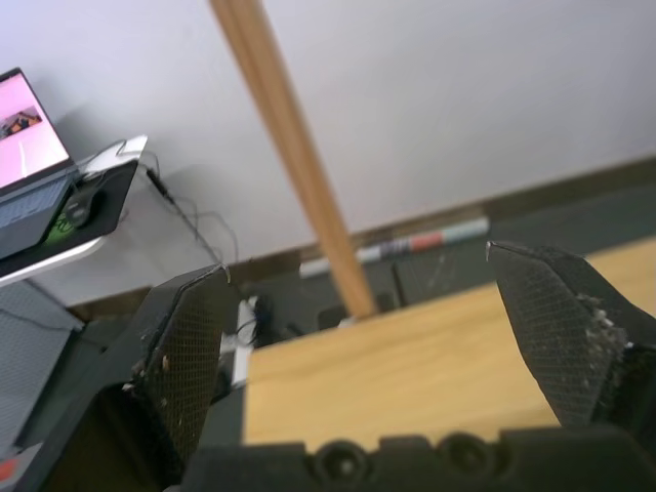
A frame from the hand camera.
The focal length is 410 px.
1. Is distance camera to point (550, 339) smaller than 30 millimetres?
no
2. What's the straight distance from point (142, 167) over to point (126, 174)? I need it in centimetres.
5.8 centimetres
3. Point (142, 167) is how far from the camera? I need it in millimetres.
913 millimetres
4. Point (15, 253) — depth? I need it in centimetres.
75.6 centimetres
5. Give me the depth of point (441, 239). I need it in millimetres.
1192 millimetres
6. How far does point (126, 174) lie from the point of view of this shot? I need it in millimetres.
861 millimetres
